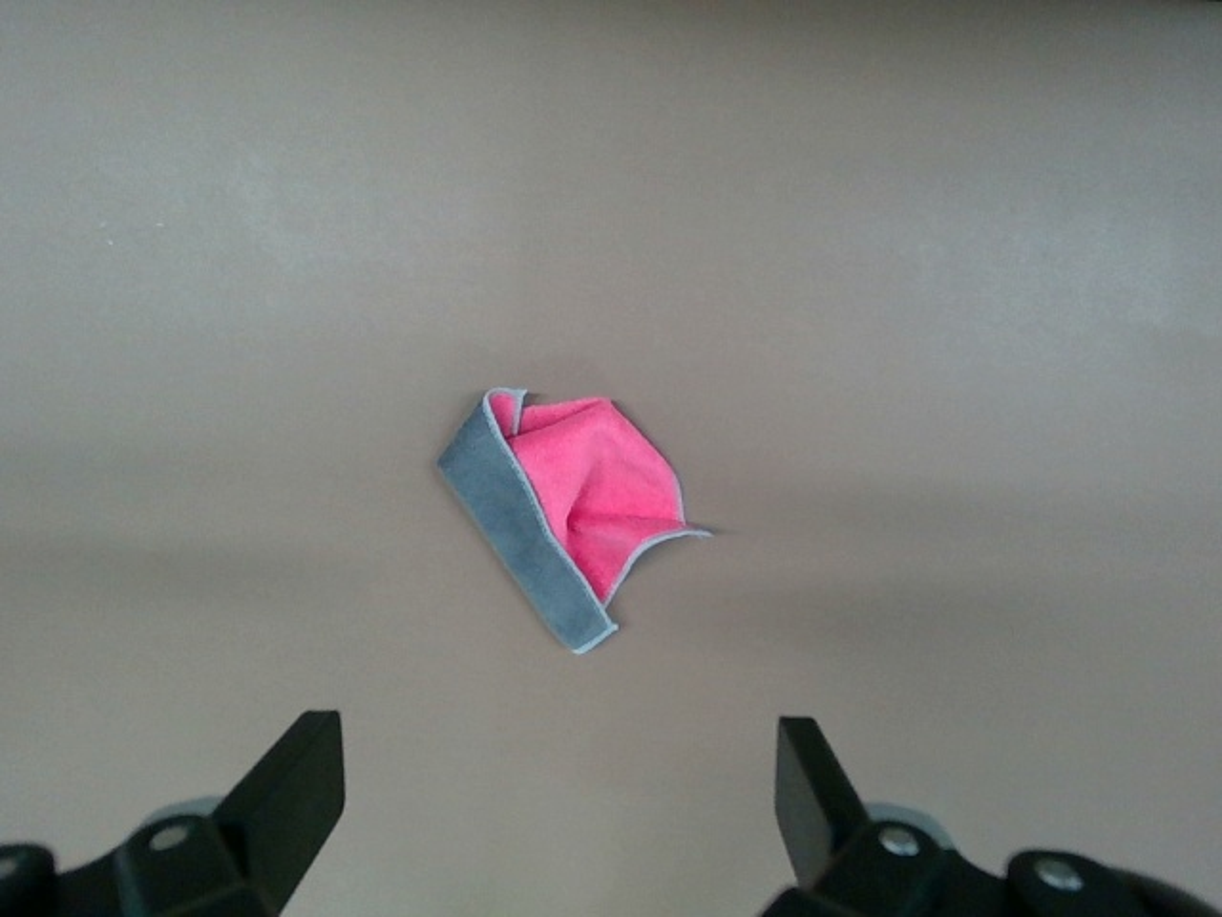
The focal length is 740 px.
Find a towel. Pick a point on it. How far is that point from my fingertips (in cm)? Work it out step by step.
Where the fingertips would meet: at (567, 730), depth: about 16.4 cm
Towel: at (569, 495), depth: about 55.2 cm
Ahead = object depth - fingertip depth = 55.2 - 16.4 = 38.8 cm
Right of the fingertips: about -2.3 cm
Down from the fingertips: about -3.4 cm
Total distance = sqrt(ahead^2 + right^2 + down^2) = sqrt(38.8^2 + (-2.3)^2 + (-3.4)^2) = 39.0 cm
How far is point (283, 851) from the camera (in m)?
0.122
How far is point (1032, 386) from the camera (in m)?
0.561
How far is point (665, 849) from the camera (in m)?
0.628
